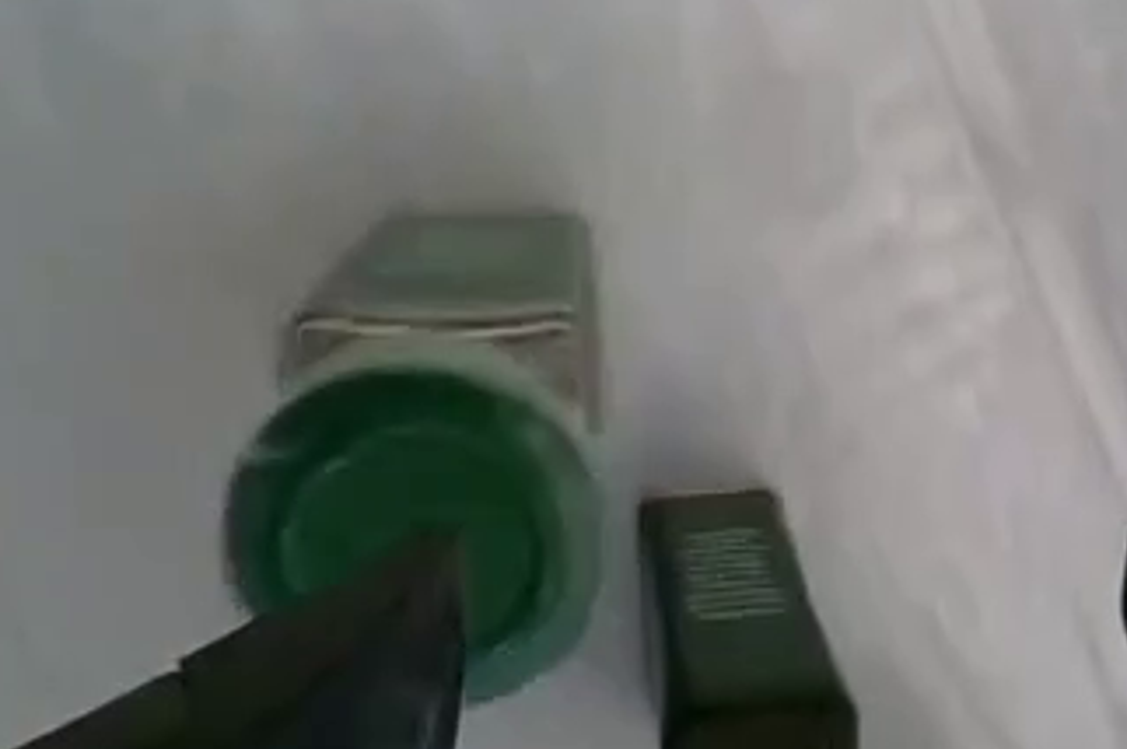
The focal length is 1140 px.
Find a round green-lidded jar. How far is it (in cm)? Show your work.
Location: (421, 442)
Edges: (261, 432), (597, 570)
Apparent span = sqrt((597 - 261)^2 + (570 - 432)^2) = 363 px
Real span: about 4.1 cm
Depth = focal length * real span / apparent span = 1140 * 4.1 / 363 = 12.9 cm
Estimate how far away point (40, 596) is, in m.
0.244
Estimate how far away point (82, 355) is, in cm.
22.9
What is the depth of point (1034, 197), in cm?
23.7
